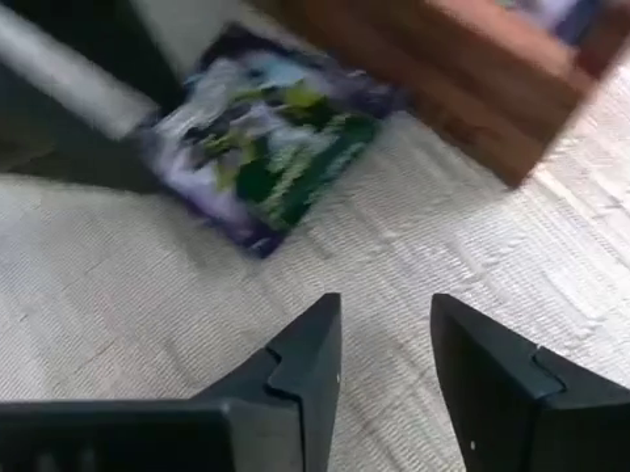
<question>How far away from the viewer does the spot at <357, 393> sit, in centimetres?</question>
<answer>12</answer>
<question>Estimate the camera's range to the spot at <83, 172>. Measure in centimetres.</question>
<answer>12</answer>
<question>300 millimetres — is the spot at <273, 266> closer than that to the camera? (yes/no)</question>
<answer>yes</answer>
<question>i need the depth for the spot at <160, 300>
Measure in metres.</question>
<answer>0.14</answer>
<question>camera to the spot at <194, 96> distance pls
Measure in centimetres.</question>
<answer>16</answer>
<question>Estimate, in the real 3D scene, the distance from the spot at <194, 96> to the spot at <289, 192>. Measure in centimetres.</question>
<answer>5</answer>
